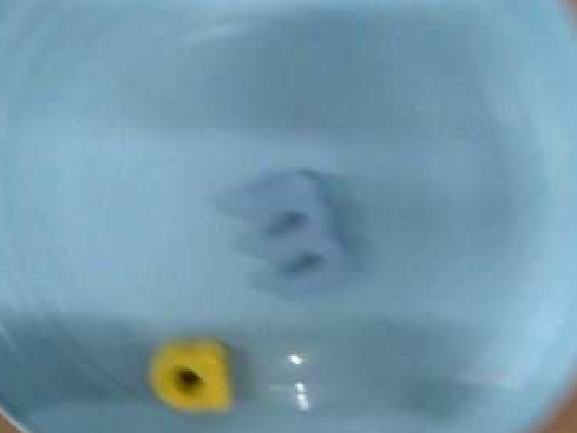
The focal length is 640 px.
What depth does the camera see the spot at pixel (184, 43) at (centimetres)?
It's about 17.2 cm away.

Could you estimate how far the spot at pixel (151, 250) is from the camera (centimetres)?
Approximately 19.4 cm.

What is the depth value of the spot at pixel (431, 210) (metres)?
0.183 m or so.

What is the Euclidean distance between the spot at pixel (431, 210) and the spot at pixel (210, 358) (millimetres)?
Roughly 83 mm in a straight line.

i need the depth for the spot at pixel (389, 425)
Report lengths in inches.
Somewhere near 8.1 in.

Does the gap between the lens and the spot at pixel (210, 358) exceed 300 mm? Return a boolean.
False

